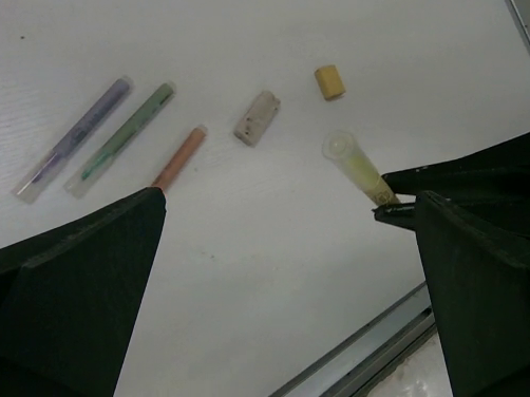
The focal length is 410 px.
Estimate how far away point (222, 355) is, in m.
0.320
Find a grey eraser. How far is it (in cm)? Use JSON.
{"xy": [257, 117], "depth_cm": 37.6}
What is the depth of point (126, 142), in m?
0.321
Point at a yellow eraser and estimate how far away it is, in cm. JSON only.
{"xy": [329, 81], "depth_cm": 42.8}
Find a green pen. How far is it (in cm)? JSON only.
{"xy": [127, 135], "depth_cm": 31.9}
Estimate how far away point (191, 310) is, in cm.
31.7
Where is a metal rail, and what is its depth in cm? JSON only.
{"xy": [370, 355], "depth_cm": 39.0}
